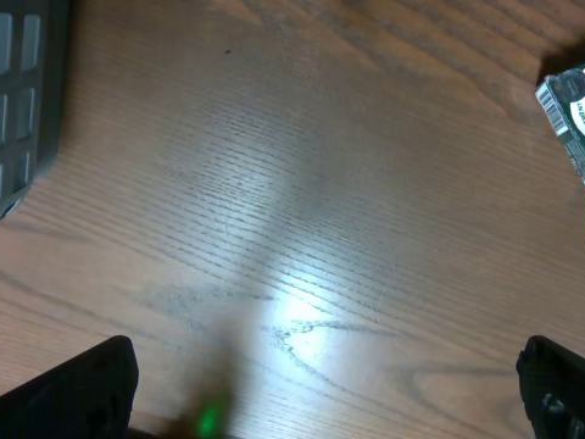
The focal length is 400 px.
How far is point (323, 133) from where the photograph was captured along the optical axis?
255 millimetres

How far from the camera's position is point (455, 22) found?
0.222 meters

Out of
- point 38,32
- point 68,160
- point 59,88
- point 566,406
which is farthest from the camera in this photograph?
point 68,160

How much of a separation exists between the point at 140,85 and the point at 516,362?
1.148 feet

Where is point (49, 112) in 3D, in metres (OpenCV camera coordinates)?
(-0.148, -0.065, 0.253)

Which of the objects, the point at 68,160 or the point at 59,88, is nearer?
the point at 59,88

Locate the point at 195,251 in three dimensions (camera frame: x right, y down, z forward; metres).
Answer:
(-0.070, 0.024, 0.298)

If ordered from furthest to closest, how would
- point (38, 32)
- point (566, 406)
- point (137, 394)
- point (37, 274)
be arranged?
point (137, 394) → point (37, 274) → point (38, 32) → point (566, 406)

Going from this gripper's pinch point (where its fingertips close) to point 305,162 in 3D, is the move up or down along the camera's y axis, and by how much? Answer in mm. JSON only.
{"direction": "up", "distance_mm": 72}

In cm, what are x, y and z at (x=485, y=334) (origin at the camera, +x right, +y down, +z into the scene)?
(15.5, 9.2, 30.4)

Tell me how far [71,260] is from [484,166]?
306 millimetres

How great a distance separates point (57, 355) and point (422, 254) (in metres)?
0.314

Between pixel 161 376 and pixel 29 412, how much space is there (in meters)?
0.309

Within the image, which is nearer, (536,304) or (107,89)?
(107,89)

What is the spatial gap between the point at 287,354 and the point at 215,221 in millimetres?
128

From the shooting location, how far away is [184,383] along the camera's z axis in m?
0.350

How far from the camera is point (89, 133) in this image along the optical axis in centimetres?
27.0

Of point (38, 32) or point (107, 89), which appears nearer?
point (38, 32)

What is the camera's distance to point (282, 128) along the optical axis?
25.6 cm

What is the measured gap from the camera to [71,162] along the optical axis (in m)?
0.279

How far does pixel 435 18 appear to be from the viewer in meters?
0.223

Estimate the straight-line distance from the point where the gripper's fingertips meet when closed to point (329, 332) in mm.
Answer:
229

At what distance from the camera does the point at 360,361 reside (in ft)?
1.065

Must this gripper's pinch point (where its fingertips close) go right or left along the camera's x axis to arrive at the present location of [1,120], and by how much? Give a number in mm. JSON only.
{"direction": "left", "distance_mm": 145}

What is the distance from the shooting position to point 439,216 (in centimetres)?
26.9

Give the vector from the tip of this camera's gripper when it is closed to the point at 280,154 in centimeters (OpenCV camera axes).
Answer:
(-1.4, -7.7, 16.8)

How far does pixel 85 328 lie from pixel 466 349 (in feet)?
1.022
